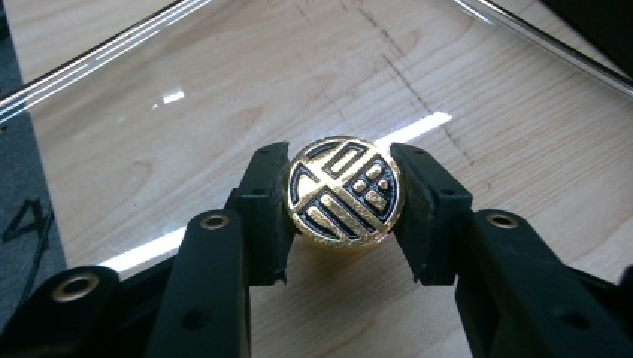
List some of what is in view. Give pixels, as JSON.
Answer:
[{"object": "clear lid", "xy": [226, 97]}]

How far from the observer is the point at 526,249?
2.48 inches

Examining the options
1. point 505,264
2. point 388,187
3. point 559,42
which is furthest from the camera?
point 559,42

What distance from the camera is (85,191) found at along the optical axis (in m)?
0.13

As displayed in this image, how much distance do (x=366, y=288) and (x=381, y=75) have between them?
0.302 ft

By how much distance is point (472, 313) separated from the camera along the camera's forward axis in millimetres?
70

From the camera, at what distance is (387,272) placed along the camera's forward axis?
113 millimetres

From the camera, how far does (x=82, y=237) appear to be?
0.12 m

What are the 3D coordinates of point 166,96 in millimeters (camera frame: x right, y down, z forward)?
(-68, -38, 147)

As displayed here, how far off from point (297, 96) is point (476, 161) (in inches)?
3.13

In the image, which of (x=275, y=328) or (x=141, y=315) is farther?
(x=275, y=328)

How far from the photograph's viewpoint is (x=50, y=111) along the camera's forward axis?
0.15 m

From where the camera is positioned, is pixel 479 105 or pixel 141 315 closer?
pixel 141 315

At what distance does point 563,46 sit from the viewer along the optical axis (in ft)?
0.48

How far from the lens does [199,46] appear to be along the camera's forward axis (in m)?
0.16

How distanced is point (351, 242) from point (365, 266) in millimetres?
42

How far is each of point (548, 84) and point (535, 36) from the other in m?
0.03

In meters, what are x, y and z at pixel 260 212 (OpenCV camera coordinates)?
(-0.013, 0.008, 0.077)
